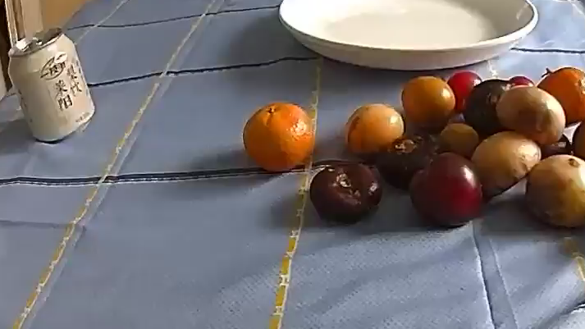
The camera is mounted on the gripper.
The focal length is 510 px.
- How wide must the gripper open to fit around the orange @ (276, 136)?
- About 1.8 inches, judging by the image.
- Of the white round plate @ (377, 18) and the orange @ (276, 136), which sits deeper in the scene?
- Looks like the white round plate.
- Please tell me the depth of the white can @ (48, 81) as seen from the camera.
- That's 14.0 inches.
